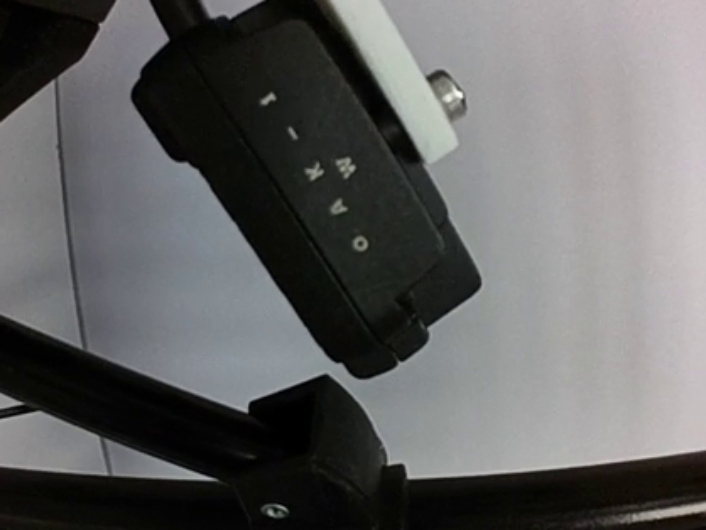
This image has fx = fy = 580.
**Who's closer to the camera, pixel (536, 454) or pixel (65, 24)?**
It's pixel (65, 24).

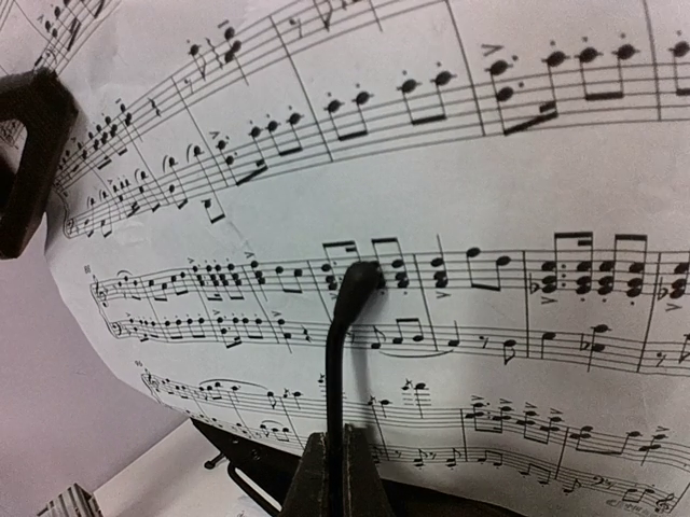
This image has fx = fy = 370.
**Who's closer to the camera, pixel (85, 387) or pixel (32, 151)?**
It's pixel (32, 151).

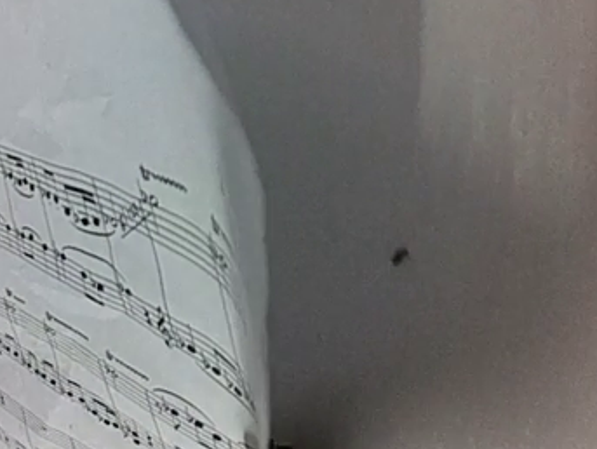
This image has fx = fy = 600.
**Who's closer to the camera, pixel (476, 178) or pixel (225, 211)?**
It's pixel (476, 178).

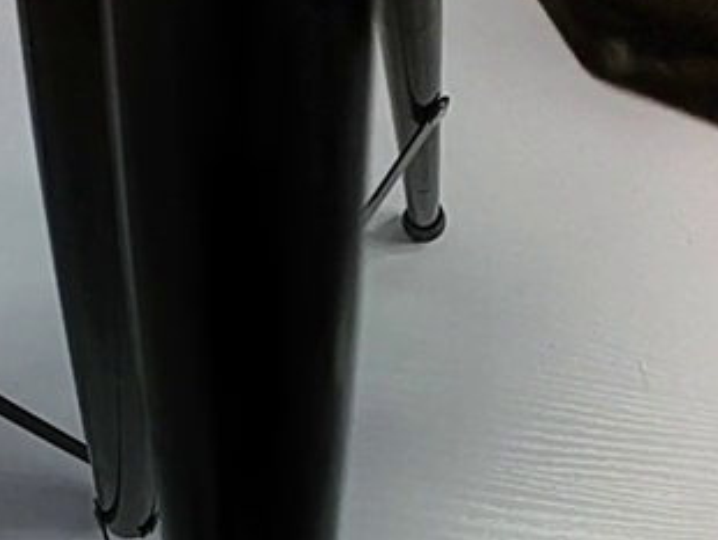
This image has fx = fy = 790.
**Who's closer to the camera, pixel (163, 246) or pixel (702, 381)?**
It's pixel (163, 246).

